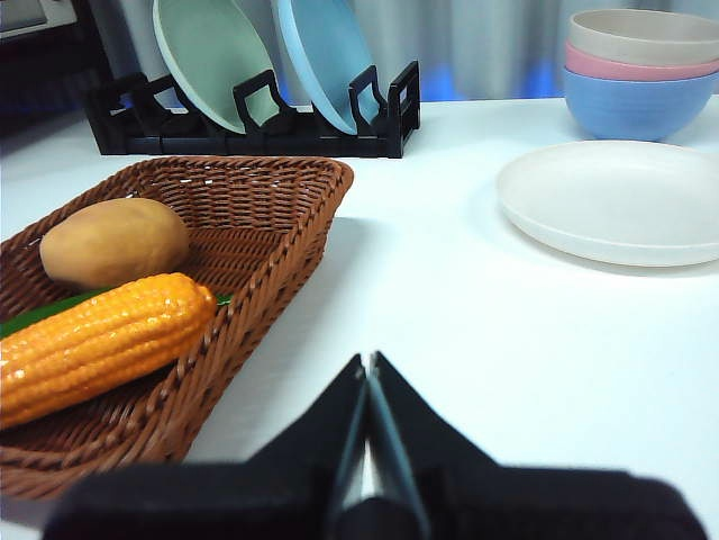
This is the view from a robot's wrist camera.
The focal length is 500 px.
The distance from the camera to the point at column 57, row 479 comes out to sixteen centimetres.
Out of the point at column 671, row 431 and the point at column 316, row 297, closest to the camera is the point at column 671, row 431.
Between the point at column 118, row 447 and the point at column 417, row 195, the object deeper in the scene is the point at column 417, row 195.
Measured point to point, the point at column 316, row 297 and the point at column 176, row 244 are ten centimetres apart.
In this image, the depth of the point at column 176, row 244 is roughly thirty-three centimetres.
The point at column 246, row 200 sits forty centimetres from the camera.
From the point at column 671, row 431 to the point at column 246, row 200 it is thirty-two centimetres.
